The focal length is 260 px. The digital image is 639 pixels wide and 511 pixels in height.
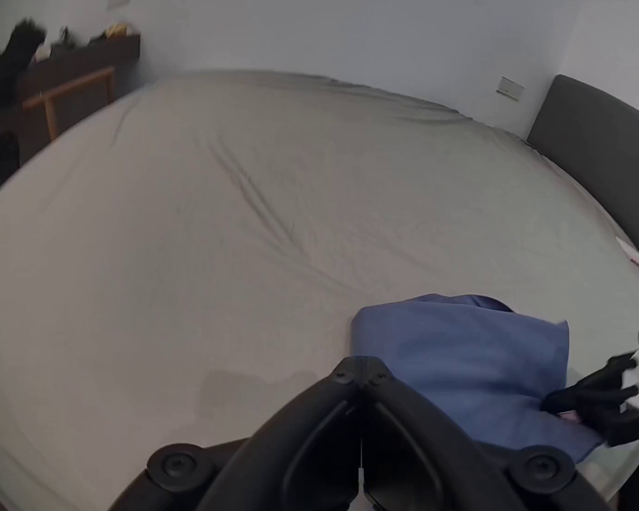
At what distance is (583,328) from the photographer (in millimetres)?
234

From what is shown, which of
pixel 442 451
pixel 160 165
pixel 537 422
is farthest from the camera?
pixel 160 165

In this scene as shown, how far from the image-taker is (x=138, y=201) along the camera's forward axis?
30.0 cm

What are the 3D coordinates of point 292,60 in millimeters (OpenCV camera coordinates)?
(-162, -909, 1005)

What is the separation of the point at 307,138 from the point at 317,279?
1.150ft

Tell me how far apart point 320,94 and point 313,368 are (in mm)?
871

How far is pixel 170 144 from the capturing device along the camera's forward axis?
0.417m

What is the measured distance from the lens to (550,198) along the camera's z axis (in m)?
0.547

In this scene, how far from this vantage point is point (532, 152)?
945mm

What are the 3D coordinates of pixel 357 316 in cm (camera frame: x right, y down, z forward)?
(3.3, 5.4, 22.6)

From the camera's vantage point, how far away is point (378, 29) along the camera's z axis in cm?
87.3

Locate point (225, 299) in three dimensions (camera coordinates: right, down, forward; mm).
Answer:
(-85, 39, 225)

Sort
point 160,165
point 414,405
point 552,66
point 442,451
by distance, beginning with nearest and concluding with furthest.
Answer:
point 442,451 → point 414,405 → point 160,165 → point 552,66

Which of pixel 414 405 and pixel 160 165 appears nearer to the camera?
pixel 414 405

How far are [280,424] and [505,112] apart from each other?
170.4 centimetres

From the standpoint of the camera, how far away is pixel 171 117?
1.697 ft

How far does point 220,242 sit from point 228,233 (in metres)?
0.016

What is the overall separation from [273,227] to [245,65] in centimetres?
117.6

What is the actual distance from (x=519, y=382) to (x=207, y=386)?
266mm

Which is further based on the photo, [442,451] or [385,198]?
[385,198]

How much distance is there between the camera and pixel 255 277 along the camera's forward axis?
246 millimetres

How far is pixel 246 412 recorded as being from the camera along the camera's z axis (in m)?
0.161
